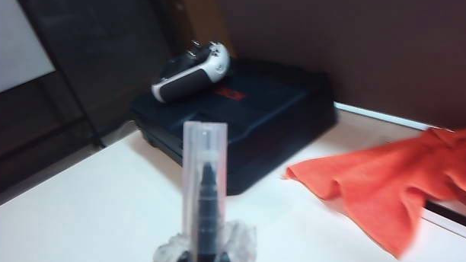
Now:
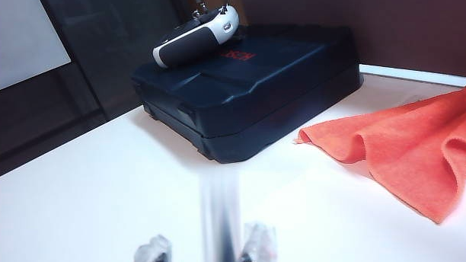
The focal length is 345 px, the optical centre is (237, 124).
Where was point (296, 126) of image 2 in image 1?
[282, 161]
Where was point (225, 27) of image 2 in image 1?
[217, 68]
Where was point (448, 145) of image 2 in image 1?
[406, 191]
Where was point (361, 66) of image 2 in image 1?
[336, 103]
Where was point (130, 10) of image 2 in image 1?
[112, 15]
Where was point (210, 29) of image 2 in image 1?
[205, 70]
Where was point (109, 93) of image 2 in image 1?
[91, 98]
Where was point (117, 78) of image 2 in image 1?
[99, 84]
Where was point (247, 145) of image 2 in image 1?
[242, 181]
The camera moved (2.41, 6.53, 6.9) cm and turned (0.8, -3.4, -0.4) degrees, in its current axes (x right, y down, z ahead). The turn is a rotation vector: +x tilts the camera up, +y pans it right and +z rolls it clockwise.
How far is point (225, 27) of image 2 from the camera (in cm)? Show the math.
Match in image 1: (217, 68)
Lens distortion: small
With the camera's turn undone = (217, 68) rotated by (-0.8, 3.4, 0.4) degrees = (238, 73)
Shift in y = 73 - 27 = 46 px
Pixels from centre = 73 - 124 = -51 px
Depth = (focal length * move down - pixels from centre * move ahead) / shift = (345 * 6.53 - (-51) * 6.9) / 46 = (2252.85 - (-351.9)) / 46 = 2604.75 / 46 = 56.6 cm
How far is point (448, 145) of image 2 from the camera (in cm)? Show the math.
Match in image 1: (406, 191)
Lens distortion: small
With the camera's turn undone = (406, 191) rotated by (-0.8, 3.4, 0.4) degrees = (432, 200)
Shift in y = 200 - 145 = 55 px
Pixels from centre = 200 - 124 = 76 px
Depth = (focal length * move down - pixels from centre * move ahead) / shift = (345 * 6.53 - 76 * 6.9) / 55 = (2252.85 - 524.4) / 55 = 1728.45 / 55 = 31.4 cm
